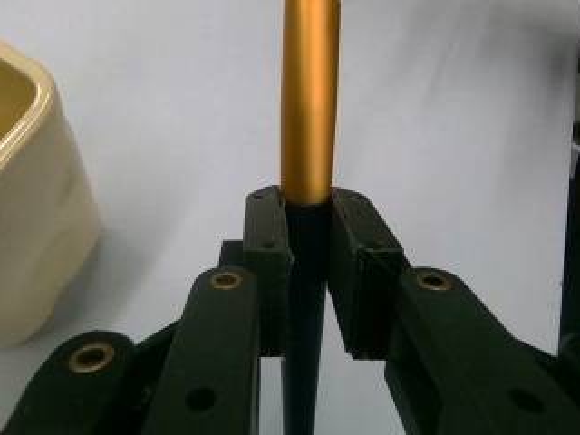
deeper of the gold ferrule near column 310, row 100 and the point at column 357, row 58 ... the point at column 357, row 58
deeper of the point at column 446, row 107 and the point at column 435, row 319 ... the point at column 446, row 107
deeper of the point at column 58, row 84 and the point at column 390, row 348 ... the point at column 58, row 84
